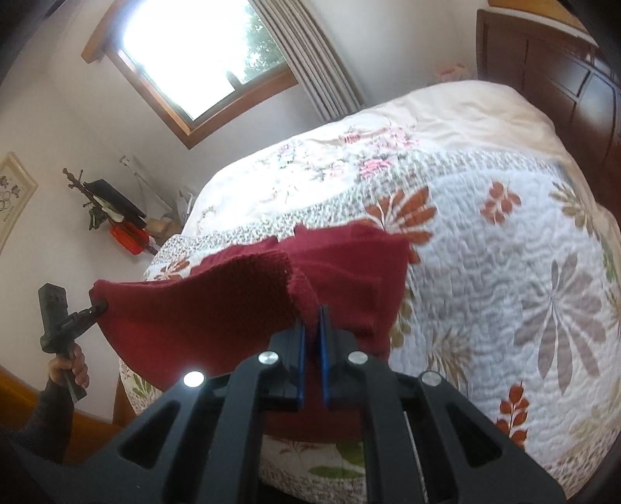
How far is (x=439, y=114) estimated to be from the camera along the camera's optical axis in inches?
23.96

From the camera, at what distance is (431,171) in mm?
379

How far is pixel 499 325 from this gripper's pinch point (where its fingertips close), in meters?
0.270

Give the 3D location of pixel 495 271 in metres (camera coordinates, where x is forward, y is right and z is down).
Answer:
(0.257, 0.254, 0.024)

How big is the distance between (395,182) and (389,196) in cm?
3.4

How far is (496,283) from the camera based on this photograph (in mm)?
251

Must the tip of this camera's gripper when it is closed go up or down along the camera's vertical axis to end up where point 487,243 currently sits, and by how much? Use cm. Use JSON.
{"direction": "up", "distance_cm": 5.2}

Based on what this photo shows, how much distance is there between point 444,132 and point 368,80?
3.999ft

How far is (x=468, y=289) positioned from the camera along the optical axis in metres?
0.276

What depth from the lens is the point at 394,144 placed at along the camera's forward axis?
710 mm

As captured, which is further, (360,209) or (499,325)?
(360,209)

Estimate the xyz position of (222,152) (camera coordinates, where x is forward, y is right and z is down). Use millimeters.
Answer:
(2071, -881, -1005)

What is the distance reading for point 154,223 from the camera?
2350 mm

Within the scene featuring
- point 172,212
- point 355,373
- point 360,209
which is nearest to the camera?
point 355,373

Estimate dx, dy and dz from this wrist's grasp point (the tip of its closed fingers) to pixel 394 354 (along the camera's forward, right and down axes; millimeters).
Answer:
(164, 113, 102)

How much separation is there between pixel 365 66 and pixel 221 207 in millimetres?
1410

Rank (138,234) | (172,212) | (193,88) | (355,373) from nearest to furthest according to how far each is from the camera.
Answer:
1. (355,373)
2. (193,88)
3. (138,234)
4. (172,212)

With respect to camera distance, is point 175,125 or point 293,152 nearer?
point 293,152

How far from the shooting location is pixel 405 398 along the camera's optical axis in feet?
0.201

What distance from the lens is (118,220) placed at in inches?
69.10

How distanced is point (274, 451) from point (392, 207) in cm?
43.1

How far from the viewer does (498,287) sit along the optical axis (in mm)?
248

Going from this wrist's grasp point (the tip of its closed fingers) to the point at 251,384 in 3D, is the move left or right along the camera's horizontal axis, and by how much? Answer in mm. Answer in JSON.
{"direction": "left", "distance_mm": 19}

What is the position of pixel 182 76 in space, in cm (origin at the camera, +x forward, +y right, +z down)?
(149.6, -121.4, -167.0)

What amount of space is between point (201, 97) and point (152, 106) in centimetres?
55.2

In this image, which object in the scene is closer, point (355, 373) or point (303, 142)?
point (355, 373)

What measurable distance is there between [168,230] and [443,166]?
2.913 metres
